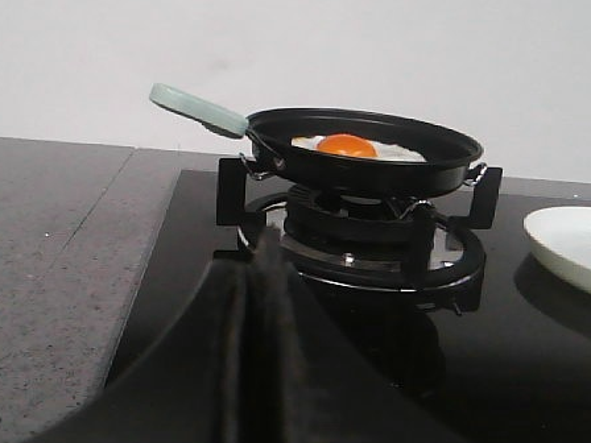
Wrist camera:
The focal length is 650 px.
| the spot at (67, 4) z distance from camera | 67.2 cm |
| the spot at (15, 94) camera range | 70.2 cm |
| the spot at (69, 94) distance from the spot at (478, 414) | 57.1 cm |
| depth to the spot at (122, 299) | 37.9 cm |
